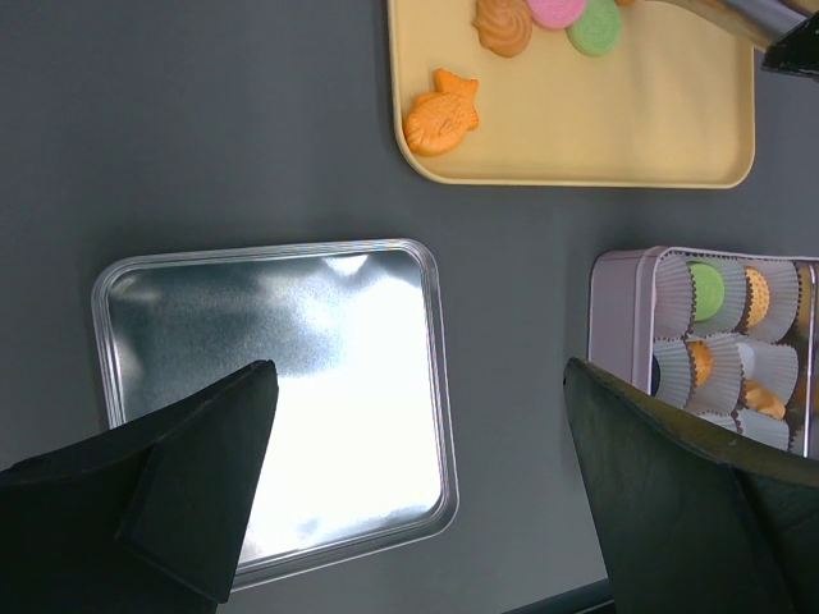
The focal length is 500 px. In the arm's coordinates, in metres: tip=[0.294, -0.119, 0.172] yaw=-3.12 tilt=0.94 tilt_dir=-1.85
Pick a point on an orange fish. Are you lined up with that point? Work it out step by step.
Orange fish: pixel (439, 120)
Spot straight below the gripper: (324, 344)
Gap right in the image ≈ 0.063 m
Gap up in the image ≈ 0.132 m
Image right, in the arm's axes = (cos(yaw), sin(yaw)) = (cos(-3.12), sin(-3.12)) = (-1.000, -0.022)
Image up, in the arm's axes = (-sin(yaw), cos(yaw)) = (0.022, -1.000)
Move = gap right * image right + gap up * image up = 0.063 * (-1.000, -0.022) + 0.132 * (0.022, -1.000) = (-0.060, -0.133) m
Target = tip + move = (0.294, -0.119) + (-0.060, -0.133) = (0.234, -0.252) m
Distance to move = sqrt((-0.060)^2 + (-0.133)^2) = 0.146 m
Lined up (within 0.02 m)? 0.146 >= 0.02, so no
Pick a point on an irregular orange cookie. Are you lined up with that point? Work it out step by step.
Irregular orange cookie: pixel (502, 22)
Spot straight below the gripper: (324, 344)
Gap right in the image ≈ 0.106 m
Gap up in the image ≈ 0.202 m
Image right, in the arm's axes = (cos(yaw), sin(yaw)) = (cos(-3.12), sin(-3.12)) = (-1.000, -0.022)
Image up, in the arm's axes = (-sin(yaw), cos(yaw)) = (0.022, -1.000)
Move = gap right * image right + gap up * image up = 0.106 * (-1.000, -0.022) + 0.202 * (0.022, -1.000) = (-0.102, -0.204) m
Target = tip + move = (0.294, -0.119) + (-0.102, -0.204) = (0.192, -0.323) m
Distance to move = sqrt((-0.102)^2 + (-0.204)^2) = 0.228 m
Lined up (within 0.02 m)? 0.228 >= 0.02, so no
